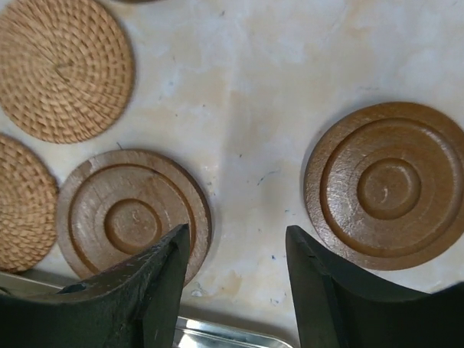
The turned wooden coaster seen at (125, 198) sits 0.100 m from the gripper's fingertips.
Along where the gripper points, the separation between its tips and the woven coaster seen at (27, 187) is 0.057 m.
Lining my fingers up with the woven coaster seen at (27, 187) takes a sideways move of 0.152 m left.
